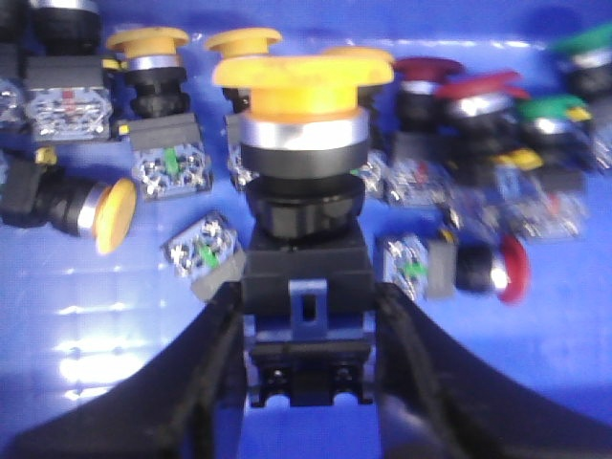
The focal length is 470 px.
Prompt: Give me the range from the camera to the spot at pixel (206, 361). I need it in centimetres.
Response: I'd estimate 7.7 centimetres.

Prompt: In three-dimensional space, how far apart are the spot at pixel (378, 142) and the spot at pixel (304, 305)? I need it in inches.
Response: About 5.6 inches.

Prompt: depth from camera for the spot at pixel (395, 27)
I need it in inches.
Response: I'd estimate 9.9 inches.

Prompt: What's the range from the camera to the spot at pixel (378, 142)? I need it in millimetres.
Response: It's about 230 millimetres away.

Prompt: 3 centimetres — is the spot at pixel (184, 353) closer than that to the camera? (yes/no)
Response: No

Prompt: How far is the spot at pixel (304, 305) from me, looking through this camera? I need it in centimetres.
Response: Close to 10.5 centimetres.

